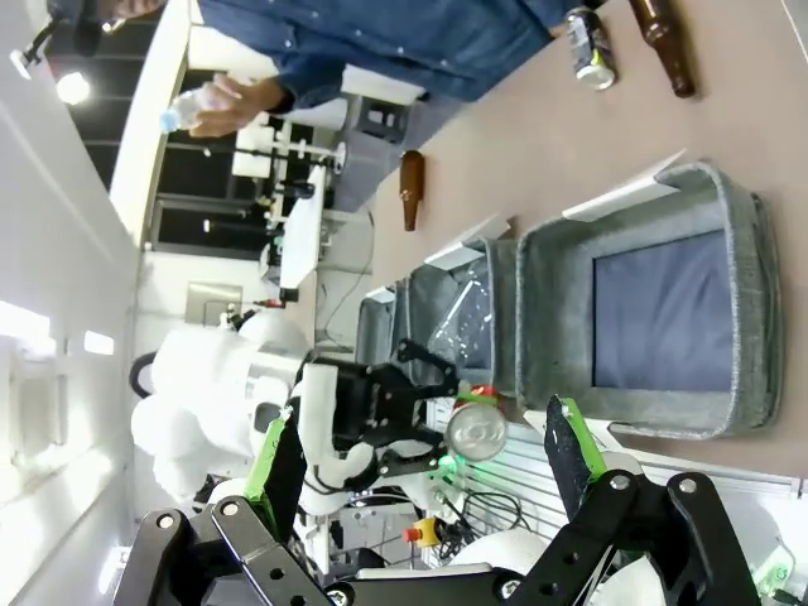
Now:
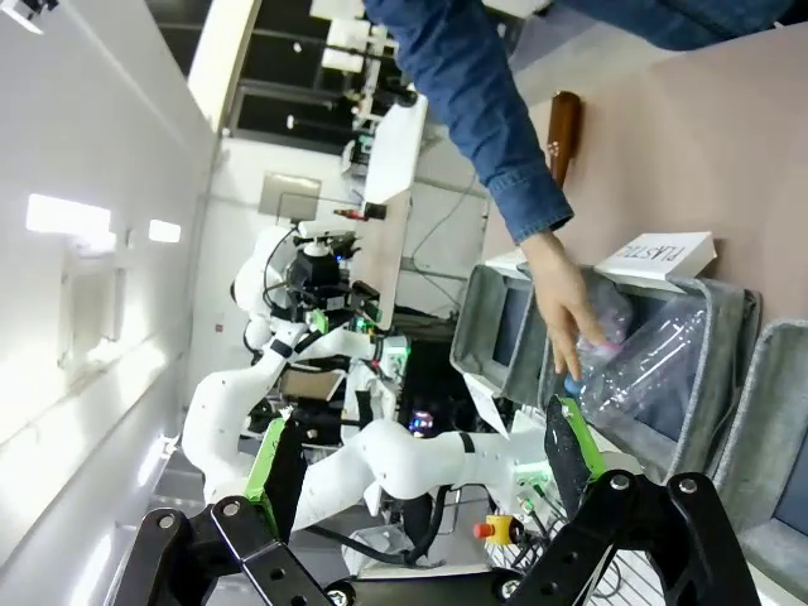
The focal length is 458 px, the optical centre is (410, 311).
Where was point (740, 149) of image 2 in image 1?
[518, 152]
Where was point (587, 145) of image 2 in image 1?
[431, 188]
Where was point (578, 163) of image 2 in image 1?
[426, 203]
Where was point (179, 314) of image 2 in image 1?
[120, 426]
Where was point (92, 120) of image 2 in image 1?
[30, 229]
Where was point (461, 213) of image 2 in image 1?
[366, 287]
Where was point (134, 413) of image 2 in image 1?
[87, 521]
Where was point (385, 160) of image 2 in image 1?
[294, 248]
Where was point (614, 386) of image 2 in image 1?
[461, 345]
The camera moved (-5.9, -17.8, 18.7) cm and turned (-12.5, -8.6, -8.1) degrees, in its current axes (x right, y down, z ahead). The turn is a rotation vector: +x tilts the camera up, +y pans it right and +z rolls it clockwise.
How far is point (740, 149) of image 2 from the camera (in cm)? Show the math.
Match in image 1: (518, 152)
Lens distortion: too large to triangulate
Estimated depth ≈ 39.7 cm
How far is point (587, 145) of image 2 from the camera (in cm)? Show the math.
Match in image 1: (431, 188)
Lens distortion: too large to triangulate
Estimated depth ≈ 68.5 cm
